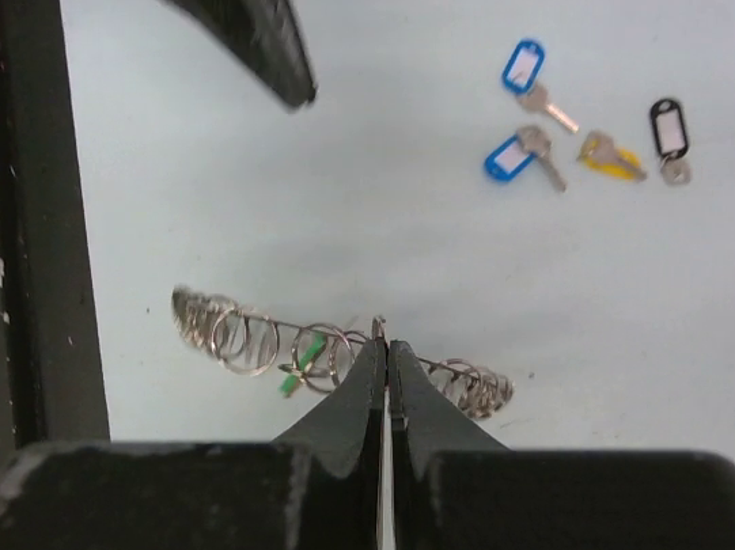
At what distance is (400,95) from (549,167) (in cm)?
11.4

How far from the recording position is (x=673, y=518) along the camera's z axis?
0.099 ft

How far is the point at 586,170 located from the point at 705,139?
0.12 m

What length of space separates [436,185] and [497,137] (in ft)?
0.20

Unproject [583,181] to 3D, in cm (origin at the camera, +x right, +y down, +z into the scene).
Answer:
(15.4, -6.7, 37.3)

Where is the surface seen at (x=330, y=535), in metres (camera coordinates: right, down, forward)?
(-0.004, 0.025, 0.051)

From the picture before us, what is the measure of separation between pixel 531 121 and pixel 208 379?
27.6 centimetres

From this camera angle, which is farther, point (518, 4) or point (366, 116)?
point (518, 4)

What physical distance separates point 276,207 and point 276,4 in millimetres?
222

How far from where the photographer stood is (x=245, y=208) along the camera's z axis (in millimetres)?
323

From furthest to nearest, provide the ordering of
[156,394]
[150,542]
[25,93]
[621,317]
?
[621,317] > [25,93] > [156,394] > [150,542]

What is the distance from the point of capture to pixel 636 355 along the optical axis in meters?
0.35

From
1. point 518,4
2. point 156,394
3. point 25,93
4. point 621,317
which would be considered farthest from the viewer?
point 518,4

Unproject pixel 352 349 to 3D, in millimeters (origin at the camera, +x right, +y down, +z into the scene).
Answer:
(-9, 45, 317)

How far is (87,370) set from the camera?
0.29 meters

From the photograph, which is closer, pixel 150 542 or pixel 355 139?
pixel 150 542

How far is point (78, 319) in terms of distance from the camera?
300 mm

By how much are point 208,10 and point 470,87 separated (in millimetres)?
288

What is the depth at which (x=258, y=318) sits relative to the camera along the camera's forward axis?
12.22 inches

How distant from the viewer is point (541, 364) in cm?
33.9

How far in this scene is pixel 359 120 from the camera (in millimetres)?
349

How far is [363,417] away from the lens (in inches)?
3.54

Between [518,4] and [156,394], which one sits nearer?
[156,394]
